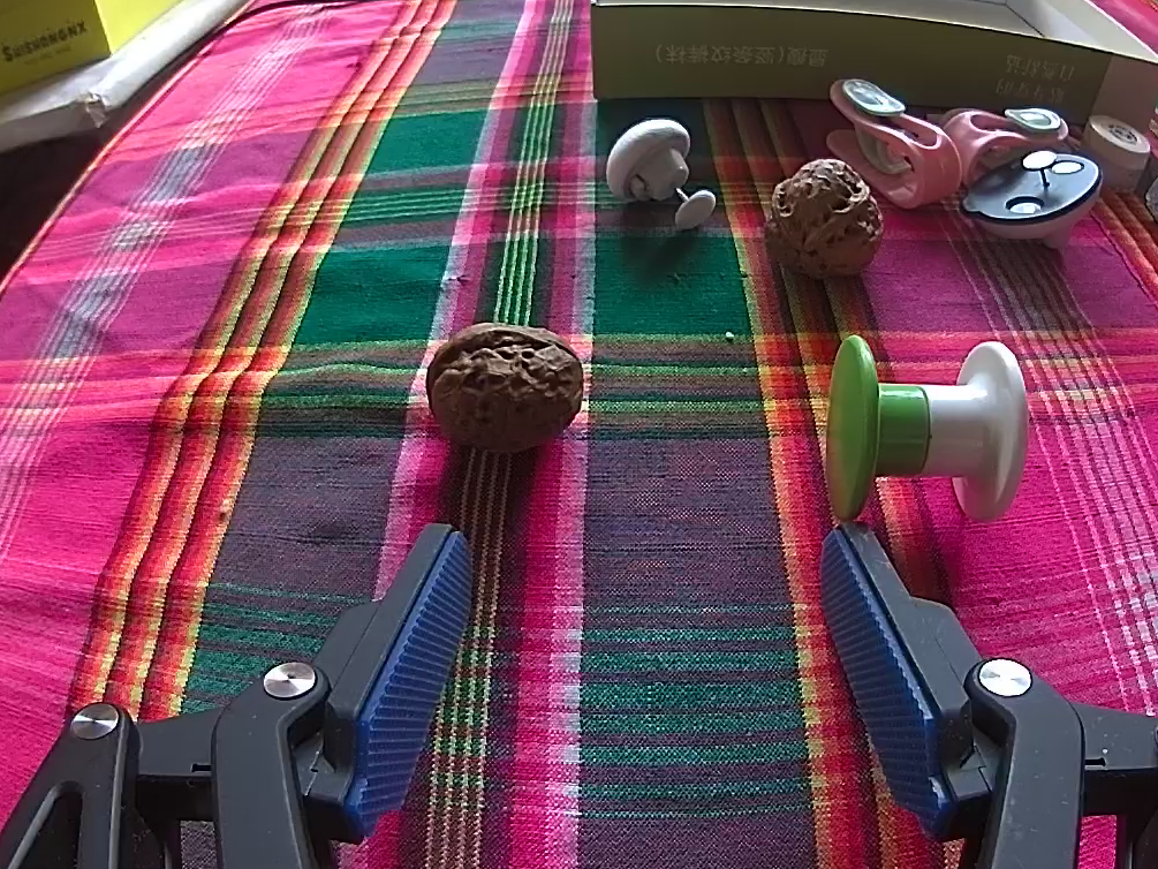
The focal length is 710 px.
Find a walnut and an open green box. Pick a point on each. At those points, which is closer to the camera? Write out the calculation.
Walnut: pixel (506, 385), depth ≈ 12.3 cm
Open green box: pixel (832, 37), depth ≈ 21.5 cm
Depths: 12.3 < 21.5
Closer to the camera: walnut
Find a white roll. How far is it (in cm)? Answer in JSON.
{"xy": [1120, 149], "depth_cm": 19.9}
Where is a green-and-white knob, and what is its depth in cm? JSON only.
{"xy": [924, 425], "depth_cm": 11.2}
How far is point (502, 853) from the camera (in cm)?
8.8
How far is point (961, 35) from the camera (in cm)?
21.2
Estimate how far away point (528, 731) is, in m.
0.102
